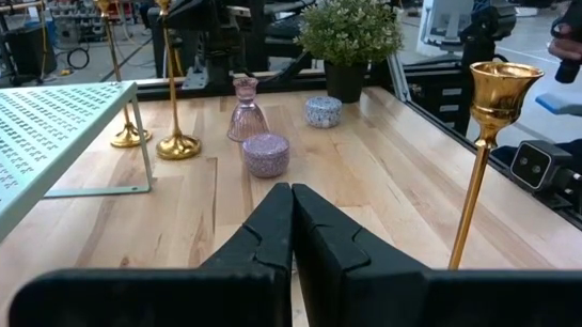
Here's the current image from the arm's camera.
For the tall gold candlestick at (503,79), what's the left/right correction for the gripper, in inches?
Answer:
4in to the right or so.
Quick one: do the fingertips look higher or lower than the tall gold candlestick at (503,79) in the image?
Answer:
The fingertips are lower in the image.
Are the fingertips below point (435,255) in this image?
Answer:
No.
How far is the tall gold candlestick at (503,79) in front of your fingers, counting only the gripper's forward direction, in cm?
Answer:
About 6cm.
